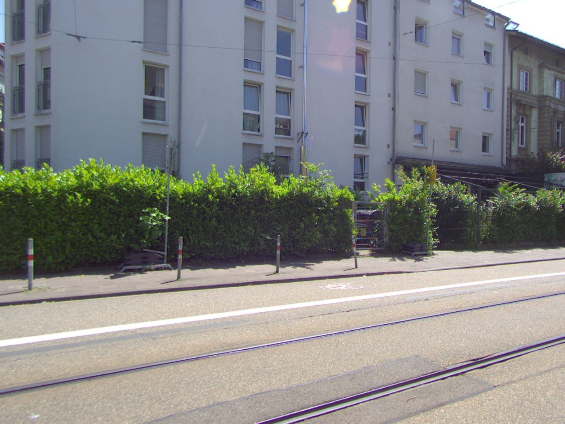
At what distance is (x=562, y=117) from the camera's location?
30.6 m

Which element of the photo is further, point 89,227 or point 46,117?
point 46,117

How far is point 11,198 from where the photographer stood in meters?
8.66

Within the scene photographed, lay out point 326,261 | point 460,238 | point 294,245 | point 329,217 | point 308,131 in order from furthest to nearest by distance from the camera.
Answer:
point 308,131
point 460,238
point 329,217
point 294,245
point 326,261

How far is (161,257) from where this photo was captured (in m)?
10.5

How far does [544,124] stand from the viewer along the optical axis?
2906 cm

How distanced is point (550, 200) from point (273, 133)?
13432 millimetres

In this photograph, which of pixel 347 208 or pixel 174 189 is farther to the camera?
pixel 347 208

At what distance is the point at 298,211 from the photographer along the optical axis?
12.2 meters

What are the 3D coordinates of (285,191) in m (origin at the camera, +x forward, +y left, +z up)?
(12.04, -0.09, 0.59)

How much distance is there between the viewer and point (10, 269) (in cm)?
862

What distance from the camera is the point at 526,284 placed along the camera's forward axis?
7946 millimetres

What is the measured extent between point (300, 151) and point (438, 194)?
21.6 ft

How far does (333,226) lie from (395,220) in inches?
115

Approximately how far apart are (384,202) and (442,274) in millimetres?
4810

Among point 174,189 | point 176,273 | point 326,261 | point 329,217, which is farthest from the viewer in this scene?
point 329,217

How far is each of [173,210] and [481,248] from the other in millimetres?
12481

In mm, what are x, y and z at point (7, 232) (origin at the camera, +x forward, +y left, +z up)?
(8662, 5923, -423)

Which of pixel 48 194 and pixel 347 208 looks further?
pixel 347 208

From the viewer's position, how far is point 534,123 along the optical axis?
96.5 feet

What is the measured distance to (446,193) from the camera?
1775 cm

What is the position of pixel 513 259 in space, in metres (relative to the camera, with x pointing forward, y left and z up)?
(13.54, -7.92, -1.57)

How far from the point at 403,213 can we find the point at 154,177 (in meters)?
8.71
